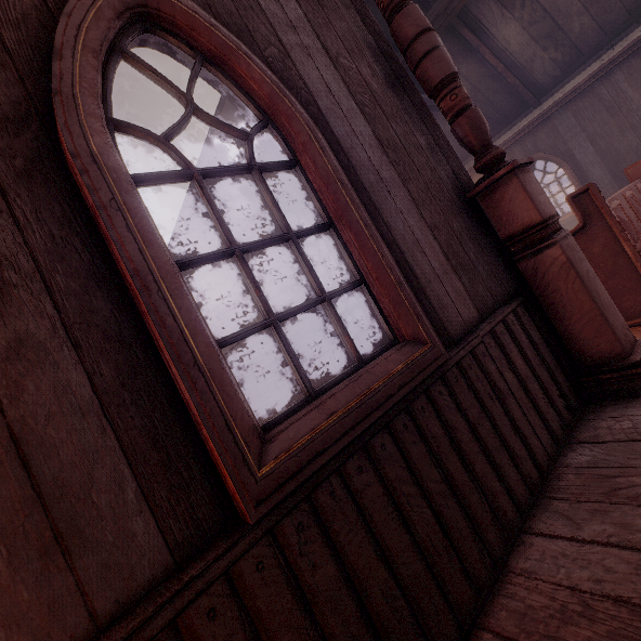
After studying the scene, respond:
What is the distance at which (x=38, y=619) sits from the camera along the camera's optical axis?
2.59 feet

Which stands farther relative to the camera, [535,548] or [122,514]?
[535,548]

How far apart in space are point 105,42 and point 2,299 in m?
1.12

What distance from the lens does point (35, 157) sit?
110cm

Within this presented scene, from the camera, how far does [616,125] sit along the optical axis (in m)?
9.12

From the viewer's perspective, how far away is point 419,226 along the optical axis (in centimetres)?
216

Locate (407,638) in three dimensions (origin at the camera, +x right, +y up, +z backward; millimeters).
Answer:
(293, -1077, -1206)

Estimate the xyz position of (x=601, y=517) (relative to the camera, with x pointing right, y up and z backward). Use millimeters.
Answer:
(1203, -842, -1541)

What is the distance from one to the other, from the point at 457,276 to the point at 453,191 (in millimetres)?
772

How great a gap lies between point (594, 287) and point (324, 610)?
2436mm

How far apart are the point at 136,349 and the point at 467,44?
1177 centimetres

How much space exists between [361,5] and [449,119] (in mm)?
1312

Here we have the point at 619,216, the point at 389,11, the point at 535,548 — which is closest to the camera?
the point at 535,548

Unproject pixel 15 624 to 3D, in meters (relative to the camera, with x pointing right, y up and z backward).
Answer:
(-0.68, -0.68, -0.77)

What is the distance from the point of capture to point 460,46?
9163 mm

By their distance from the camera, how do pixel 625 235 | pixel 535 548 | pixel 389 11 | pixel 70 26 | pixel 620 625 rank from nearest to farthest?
pixel 620 625, pixel 70 26, pixel 535 548, pixel 389 11, pixel 625 235

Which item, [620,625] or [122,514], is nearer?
[122,514]

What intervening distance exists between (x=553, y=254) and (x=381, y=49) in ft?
6.78

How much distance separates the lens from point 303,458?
1172 millimetres

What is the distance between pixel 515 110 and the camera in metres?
10.4

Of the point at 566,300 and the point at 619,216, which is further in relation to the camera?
the point at 619,216

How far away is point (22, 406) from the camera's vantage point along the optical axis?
2.92 ft

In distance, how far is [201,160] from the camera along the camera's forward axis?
4370 millimetres
